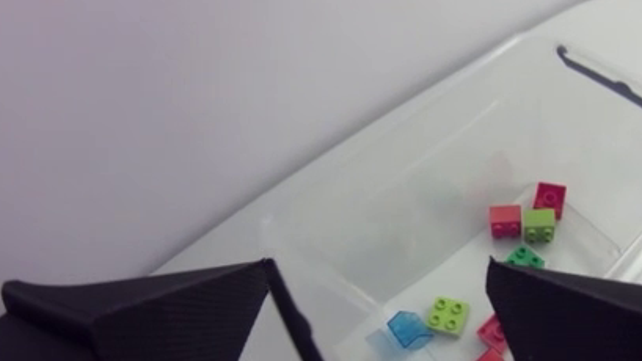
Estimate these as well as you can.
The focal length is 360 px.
Operator: Compute the norm of the vector from the spot at pixel 129,124 to the lime brick located at 446,316.
1) 22.1 cm 2) 158.4 cm 3) 82.2 cm 4) 42.7 cm
Robot: 4)
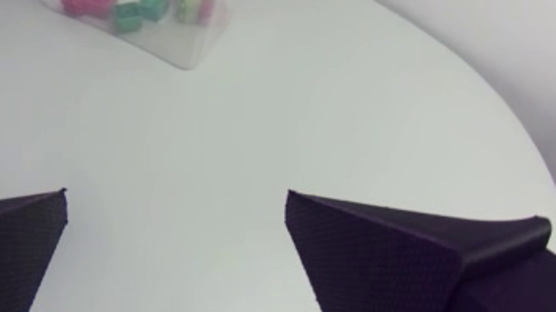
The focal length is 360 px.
Operator: Compute the norm of the vector from the spot at pixel 77,61 to the spot at pixel 208,170.
1) 19.6 cm 2) 9.1 cm
Robot: 1)
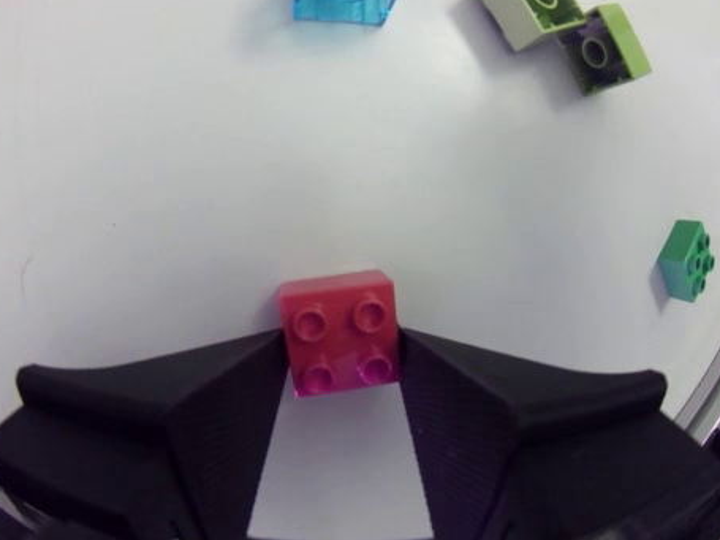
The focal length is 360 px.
Operator: Compute the norm of the vector from the spot at pixel 125,75 to the red brick located at 342,322.
1) 11.1 cm 2) 2.7 cm 3) 5.4 cm
Robot: 1)
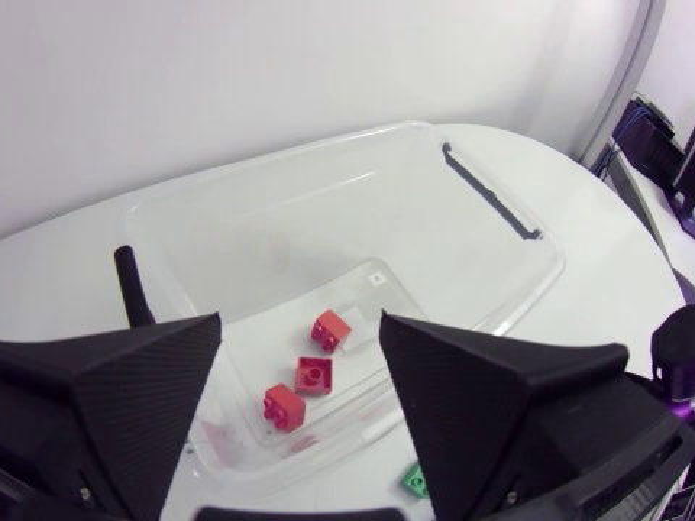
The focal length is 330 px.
Operator: Compute the norm of the vector from the red bricks located at 316,378 to the spot at pixel 524,61.
1) 85.5 cm 2) 24.6 cm 3) 45.8 cm
Robot: 1)
